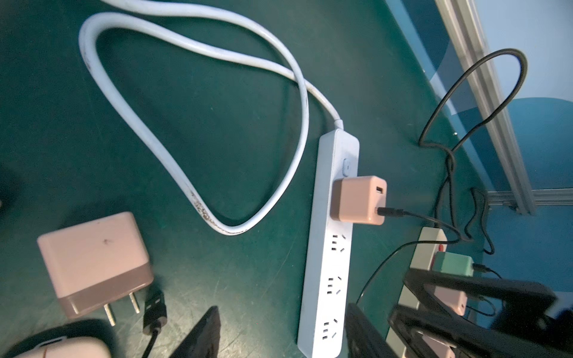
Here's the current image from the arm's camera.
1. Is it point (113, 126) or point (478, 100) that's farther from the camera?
Point (478, 100).
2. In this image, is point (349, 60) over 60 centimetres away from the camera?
No.
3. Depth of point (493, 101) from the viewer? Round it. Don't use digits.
Thirty-eight centimetres.
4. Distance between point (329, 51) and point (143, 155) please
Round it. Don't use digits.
Twenty-three centimetres.
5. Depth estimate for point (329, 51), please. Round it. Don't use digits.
Twenty-four centimetres.
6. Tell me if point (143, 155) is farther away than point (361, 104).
No.
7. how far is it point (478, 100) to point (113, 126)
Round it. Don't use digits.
Fifty-six centimetres.
